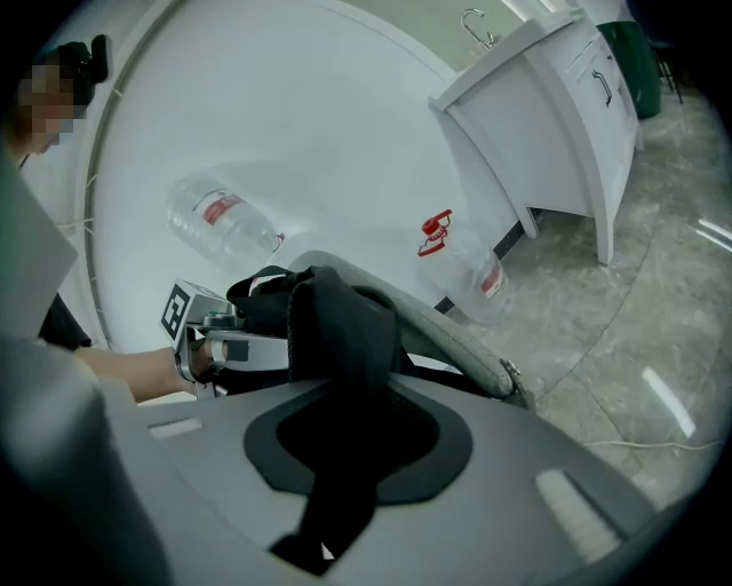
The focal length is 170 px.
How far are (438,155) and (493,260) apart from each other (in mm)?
511

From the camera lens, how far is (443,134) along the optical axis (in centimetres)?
56.2

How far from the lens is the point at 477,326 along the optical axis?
86.5 centimetres

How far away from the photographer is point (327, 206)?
26.53 inches

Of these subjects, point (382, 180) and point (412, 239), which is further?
point (412, 239)

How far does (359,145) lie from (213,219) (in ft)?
2.015

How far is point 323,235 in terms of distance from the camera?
2.381 ft

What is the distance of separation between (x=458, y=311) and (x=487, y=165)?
0.810 m

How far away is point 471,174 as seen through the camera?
64.0cm

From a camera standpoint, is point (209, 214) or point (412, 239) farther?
point (412, 239)

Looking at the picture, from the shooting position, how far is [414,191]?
0.670 m

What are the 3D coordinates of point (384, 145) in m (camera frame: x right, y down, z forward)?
(0.089, -0.570, 0.581)

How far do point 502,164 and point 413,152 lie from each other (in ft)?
1.376

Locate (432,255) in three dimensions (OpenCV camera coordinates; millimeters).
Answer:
(274, -125, 646)

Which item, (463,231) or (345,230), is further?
(345,230)

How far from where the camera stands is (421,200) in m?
0.689

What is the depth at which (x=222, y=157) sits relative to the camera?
52.2 centimetres

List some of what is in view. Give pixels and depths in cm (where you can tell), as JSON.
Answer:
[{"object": "white round table", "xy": [286, 137], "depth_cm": 53.3}, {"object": "white cabinet", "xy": [561, 126]}]
